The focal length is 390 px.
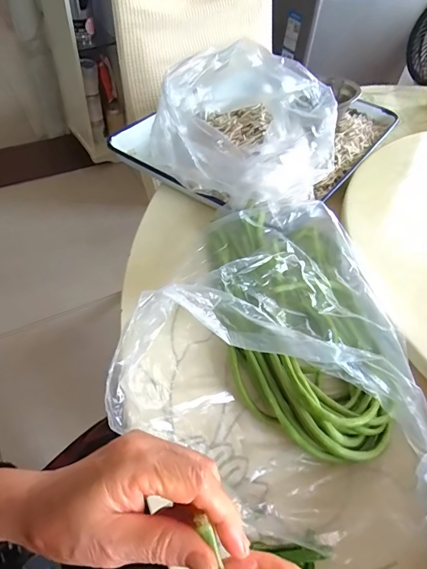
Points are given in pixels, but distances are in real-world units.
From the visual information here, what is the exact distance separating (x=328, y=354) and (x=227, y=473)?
0.454 feet

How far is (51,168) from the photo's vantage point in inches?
67.62

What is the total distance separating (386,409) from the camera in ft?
1.175

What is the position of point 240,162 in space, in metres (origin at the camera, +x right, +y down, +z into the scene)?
(0.036, -0.164, 0.521)

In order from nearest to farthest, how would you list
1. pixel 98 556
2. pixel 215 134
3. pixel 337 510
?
pixel 98 556 < pixel 337 510 < pixel 215 134

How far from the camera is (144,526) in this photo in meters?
0.208

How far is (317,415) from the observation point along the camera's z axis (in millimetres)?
334

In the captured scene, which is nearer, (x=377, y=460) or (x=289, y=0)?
(x=377, y=460)

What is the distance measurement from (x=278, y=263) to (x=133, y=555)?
299mm

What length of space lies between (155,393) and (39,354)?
985 mm

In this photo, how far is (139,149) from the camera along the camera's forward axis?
26.82 inches

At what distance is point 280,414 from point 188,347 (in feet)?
0.412

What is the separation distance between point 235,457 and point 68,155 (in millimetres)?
1705

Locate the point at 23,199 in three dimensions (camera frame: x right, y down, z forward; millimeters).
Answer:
(-806, -362, 1654)

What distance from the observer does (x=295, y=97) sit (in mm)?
544

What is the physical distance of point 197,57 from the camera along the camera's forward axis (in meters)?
0.517

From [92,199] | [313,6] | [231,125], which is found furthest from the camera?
[92,199]

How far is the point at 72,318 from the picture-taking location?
3.966 feet

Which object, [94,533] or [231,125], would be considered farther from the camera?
[231,125]

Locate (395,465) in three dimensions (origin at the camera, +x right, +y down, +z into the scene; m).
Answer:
(0.166, 0.165, 0.354)

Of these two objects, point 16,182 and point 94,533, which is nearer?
point 94,533

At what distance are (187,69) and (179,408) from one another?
16.66 inches

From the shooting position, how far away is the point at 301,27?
1182 millimetres
